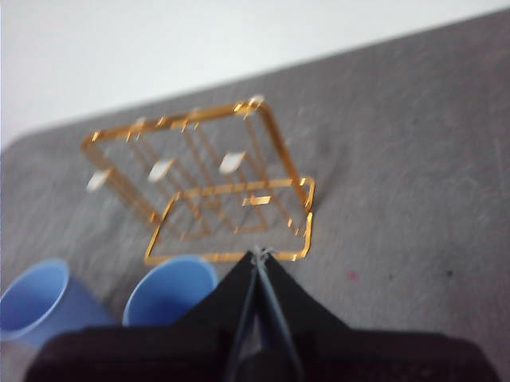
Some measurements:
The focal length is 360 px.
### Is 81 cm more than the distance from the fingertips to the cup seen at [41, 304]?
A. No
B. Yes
B

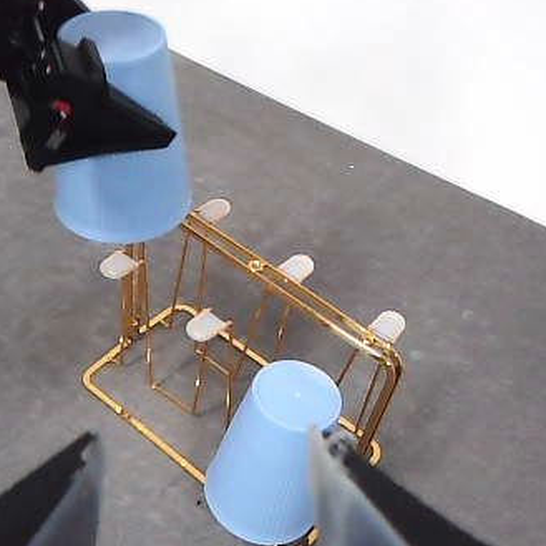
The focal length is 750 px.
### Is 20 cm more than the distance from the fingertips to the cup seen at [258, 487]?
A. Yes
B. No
B

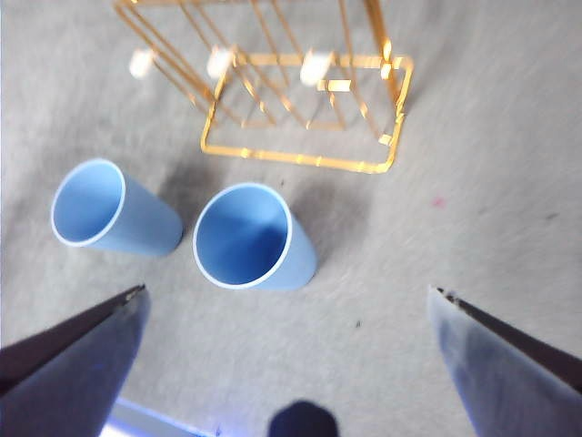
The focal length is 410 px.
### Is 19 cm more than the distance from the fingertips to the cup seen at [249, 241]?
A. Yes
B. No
B

